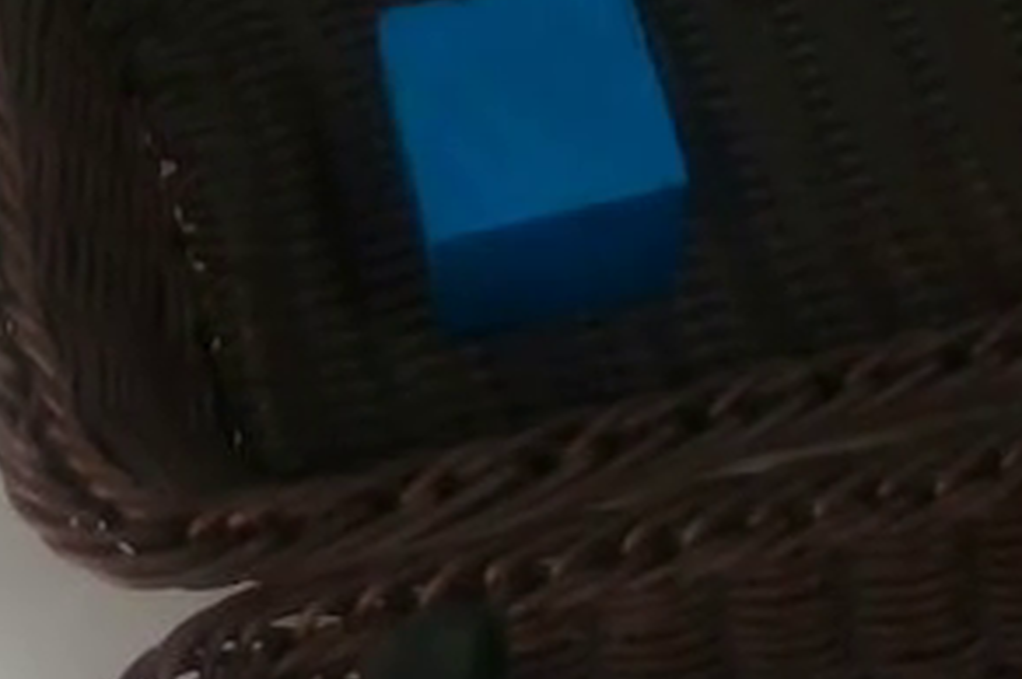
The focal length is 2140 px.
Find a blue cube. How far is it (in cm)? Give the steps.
Pixel: (530, 145)
Opposite edges: (404, 182), (674, 122)
Size in the image = √((674 - 404)² + (182 - 122)²) = 277 px
True size ≈ 5.1 cm
Depth = focal length × true size / size in the image = 2140 × 5.1 / 277 = 39.4 cm
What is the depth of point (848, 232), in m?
0.448
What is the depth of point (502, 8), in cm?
40.7
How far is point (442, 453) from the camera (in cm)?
36.4
